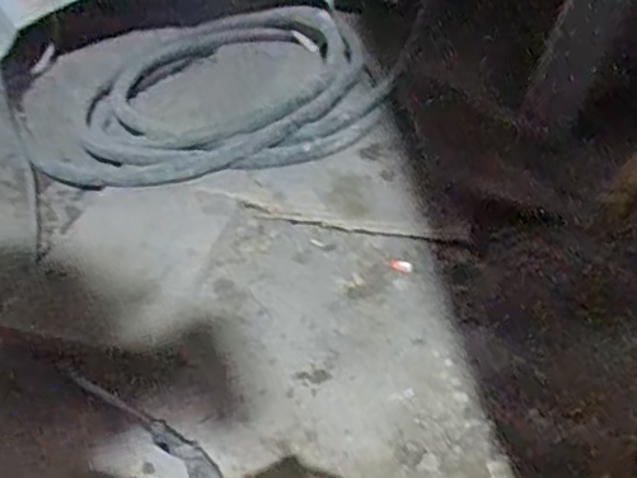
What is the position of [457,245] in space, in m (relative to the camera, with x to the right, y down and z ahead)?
(0.171, 0.009, 0.875)

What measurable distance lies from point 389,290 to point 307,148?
0.277 m

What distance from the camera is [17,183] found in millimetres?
1160

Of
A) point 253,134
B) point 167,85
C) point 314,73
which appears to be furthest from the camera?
point 167,85

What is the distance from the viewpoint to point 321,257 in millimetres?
895

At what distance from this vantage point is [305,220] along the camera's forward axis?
36.98 inches

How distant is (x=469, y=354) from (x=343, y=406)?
14.8cm

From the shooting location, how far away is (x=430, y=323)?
2.595ft

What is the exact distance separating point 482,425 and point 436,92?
536mm

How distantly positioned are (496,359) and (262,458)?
25.7cm

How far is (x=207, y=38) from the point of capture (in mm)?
1546

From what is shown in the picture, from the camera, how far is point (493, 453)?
0.613 metres

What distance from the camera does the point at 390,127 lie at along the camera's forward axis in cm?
109.8

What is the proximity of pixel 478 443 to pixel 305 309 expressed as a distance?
0.268m

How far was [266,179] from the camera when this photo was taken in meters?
0.951

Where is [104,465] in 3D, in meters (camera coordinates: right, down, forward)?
(-0.195, 0.207, 0.649)

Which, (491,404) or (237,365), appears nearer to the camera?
(491,404)

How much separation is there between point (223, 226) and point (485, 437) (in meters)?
0.422

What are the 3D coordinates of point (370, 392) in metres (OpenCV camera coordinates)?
(0.051, 0.149, 0.693)

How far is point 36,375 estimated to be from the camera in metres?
0.759

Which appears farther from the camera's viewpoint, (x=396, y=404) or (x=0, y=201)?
(x=0, y=201)

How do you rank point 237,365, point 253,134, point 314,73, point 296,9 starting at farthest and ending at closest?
point 296,9 → point 314,73 → point 253,134 → point 237,365

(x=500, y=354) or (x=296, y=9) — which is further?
(x=296, y=9)
